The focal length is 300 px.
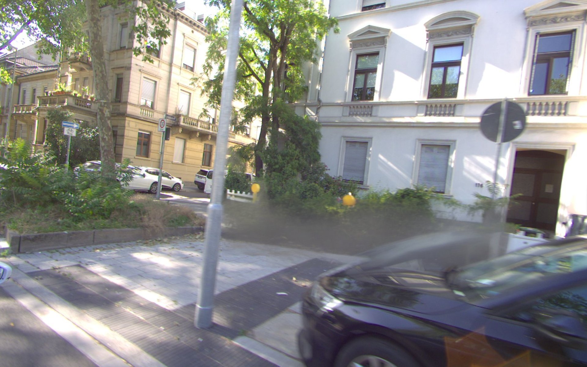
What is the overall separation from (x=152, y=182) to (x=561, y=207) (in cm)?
1859

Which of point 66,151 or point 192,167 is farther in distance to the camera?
point 192,167

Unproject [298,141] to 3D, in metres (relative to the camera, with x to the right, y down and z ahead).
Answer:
(0.16, -2.09, 13.11)

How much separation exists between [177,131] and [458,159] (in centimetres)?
2115

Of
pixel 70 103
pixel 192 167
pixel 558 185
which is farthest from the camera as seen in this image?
pixel 192 167

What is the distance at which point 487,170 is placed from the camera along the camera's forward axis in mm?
10797

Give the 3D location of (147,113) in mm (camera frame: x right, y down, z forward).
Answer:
(-11602, -5952, 23813)

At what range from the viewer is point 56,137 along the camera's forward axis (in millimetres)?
20267

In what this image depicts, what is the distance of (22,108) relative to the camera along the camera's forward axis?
3091cm

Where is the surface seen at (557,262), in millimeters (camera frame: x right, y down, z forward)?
(1584, 413, 1820)

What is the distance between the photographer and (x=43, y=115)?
79.6 ft

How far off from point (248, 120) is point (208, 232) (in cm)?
666

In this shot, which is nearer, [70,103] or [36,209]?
[36,209]

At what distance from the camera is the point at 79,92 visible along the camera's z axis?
25513 millimetres

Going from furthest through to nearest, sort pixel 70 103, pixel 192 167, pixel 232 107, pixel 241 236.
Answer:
pixel 192 167 → pixel 70 103 → pixel 241 236 → pixel 232 107

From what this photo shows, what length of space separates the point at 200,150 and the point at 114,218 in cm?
2274

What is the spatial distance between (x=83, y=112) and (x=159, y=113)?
213 inches

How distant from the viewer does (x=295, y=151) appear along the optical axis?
40.3 ft

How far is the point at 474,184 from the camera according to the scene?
1098cm

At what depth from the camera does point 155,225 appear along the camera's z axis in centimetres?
643

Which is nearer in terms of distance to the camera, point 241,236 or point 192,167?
point 241,236

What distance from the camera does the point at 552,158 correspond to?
12089 mm

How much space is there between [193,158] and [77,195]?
22.0 metres
